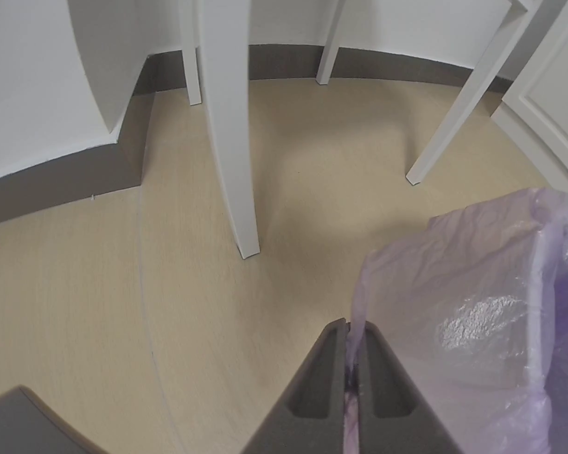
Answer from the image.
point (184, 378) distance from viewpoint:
0.254 m
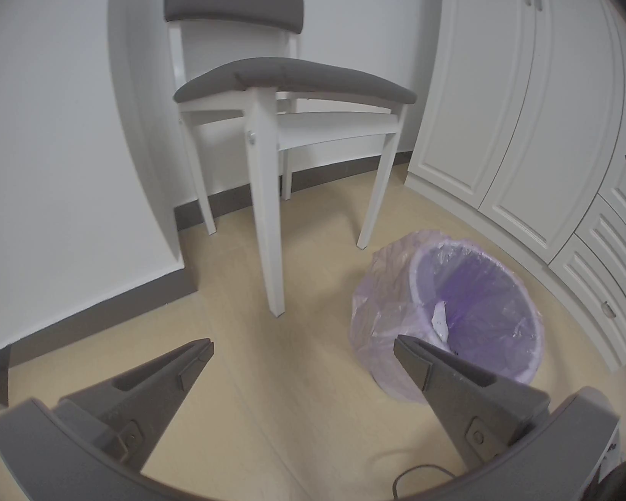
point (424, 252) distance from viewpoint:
0.252 m
